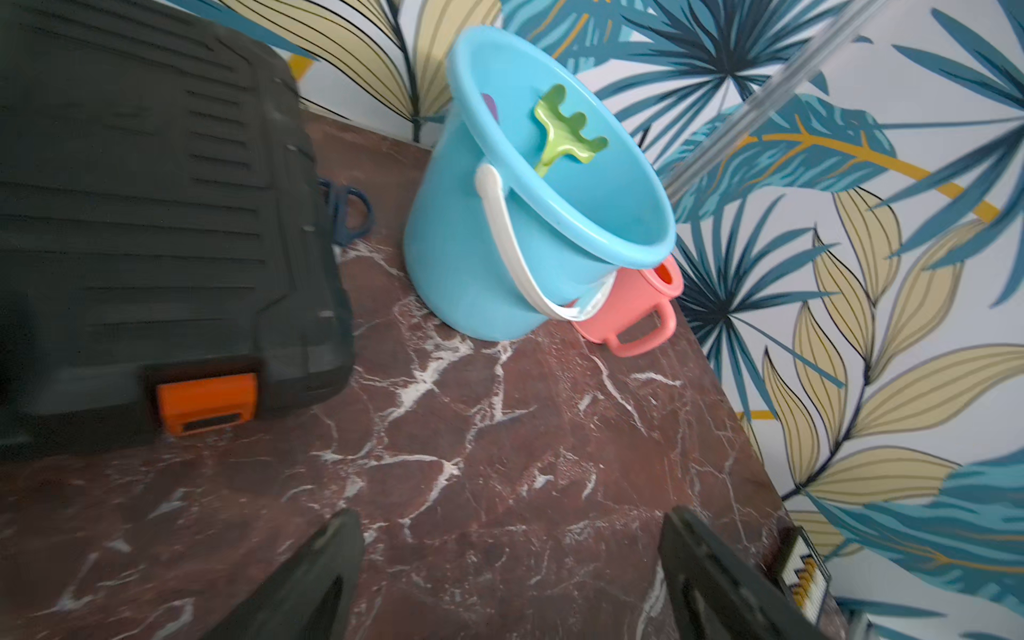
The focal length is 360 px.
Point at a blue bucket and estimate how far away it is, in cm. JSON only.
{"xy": [581, 223], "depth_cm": 21.0}
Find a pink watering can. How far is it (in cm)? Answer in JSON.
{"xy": [645, 289], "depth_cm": 40.2}
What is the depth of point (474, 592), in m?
0.256
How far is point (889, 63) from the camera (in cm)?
52.4
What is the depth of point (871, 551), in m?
0.536
